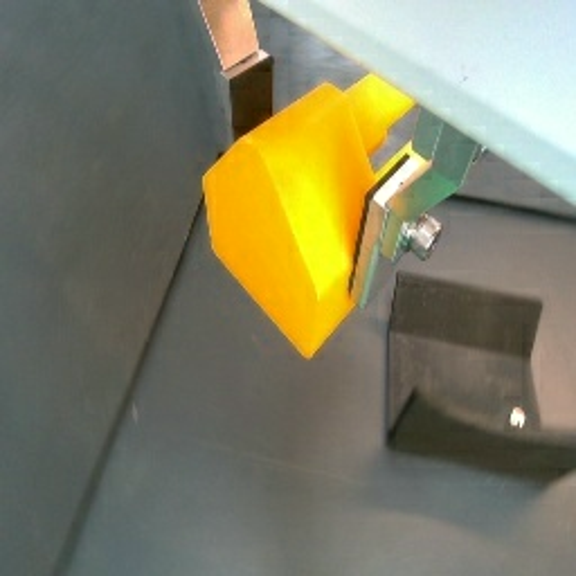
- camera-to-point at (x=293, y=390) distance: 29.2 cm
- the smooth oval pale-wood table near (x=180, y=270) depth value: No smooth oval pale-wood table in view
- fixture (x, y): (x=293, y=214)
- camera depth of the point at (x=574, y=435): 21.4 cm
